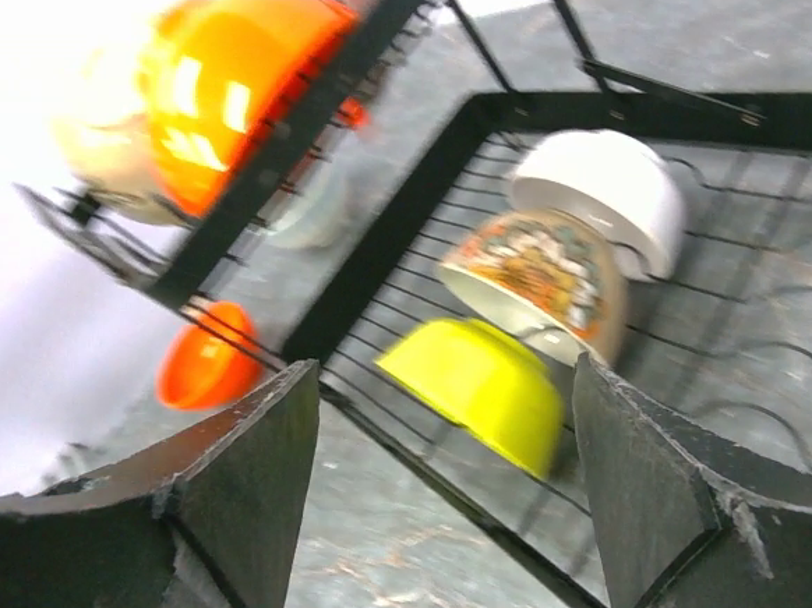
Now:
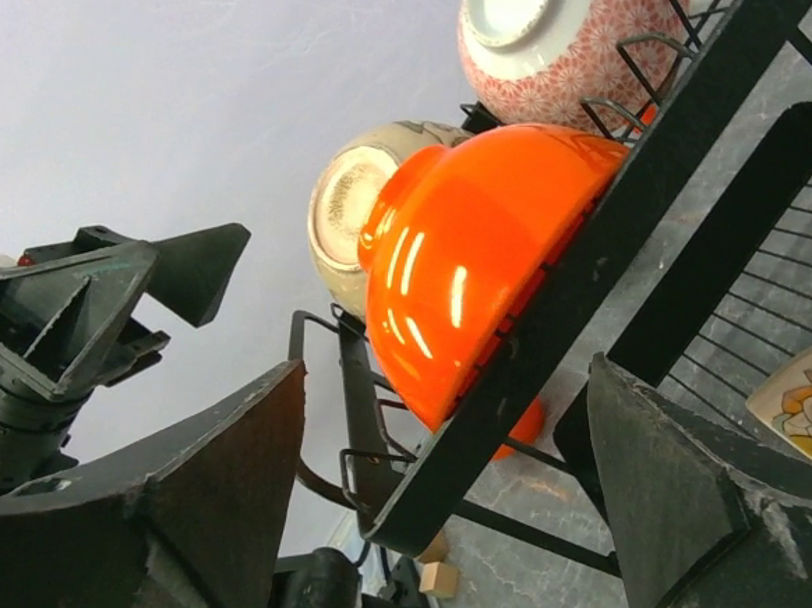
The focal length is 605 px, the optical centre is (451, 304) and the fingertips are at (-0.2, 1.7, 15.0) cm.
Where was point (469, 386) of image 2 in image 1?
[245, 160]
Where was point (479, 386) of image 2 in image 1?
[254, 159]
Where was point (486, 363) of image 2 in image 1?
[260, 141]
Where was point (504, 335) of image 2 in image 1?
[273, 123]
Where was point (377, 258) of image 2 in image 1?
[156, 86]
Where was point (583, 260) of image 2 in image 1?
[332, 74]
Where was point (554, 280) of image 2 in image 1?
[310, 88]
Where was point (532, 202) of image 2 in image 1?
[290, 28]
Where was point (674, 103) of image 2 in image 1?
out of view
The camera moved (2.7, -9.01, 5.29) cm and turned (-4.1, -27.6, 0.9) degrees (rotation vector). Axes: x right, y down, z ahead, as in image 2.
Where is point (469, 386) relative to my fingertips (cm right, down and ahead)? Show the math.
Same point in image 1: (245, 160)
Lens distortion: small
Without the rotation = (245, 160) rotated by (4.1, 27.6, -0.9) degrees = (541, 121)
Disparity in y = 121 - 386 = -265 px
Pixels from centre = 121 - 304 = -183 px
Depth = (focal length × move down - pixels from centre × move ahead) / disparity = (605 × (-9.01) - (-183) × 5.29) / (-265) = (-5451.05 - (-968.07)) / (-265) = -4482.98 / (-265) = 16.9 cm
Right of the camera = (x - centre x) × depth / focal length = (469 - 451) × 16.9 / 605 = 0.5 cm
Down from the camera = (y - centre y) × depth / focal length = (386 - 304) × 16.9 / 605 = 2.3 cm
From the fingertips = (right, down, depth) - fingertips = (0.5, 2.3, 16.9) - (-0.2, 1.7, 15.0) = (0.7, 0.6, 1.9) cm
Between the fingers? no
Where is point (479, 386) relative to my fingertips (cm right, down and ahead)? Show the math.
Same point in image 1: (254, 159)
Lens distortion: small
Without the rotation = (254, 159) rotated by (4.1, 27.6, -0.9) degrees = (550, 119)
Disparity in y = 119 - 386 = -267 px
Pixels from centre = 119 - 304 = -185 px
Depth = (focal length × move down - pixels from centre × move ahead) / disparity = (605 × (-9.01) - (-185) × 5.29) / (-267) = (-5451.05 - (-978.65)) / (-267) = -4472.4 / (-267) = 16.8 cm
Right of the camera = (x - centre x) × depth / focal length = (479 - 451) × 16.8 / 605 = 0.8 cm
Down from the camera = (y - centre y) × depth / focal length = (386 - 304) × 16.8 / 605 = 2.3 cm
From the fingertips = (right, down, depth) - fingertips = (0.8, 2.3, 16.8) - (-0.2, 1.7, 15.0) = (1.0, 0.6, 1.8) cm
Between the fingers? maybe
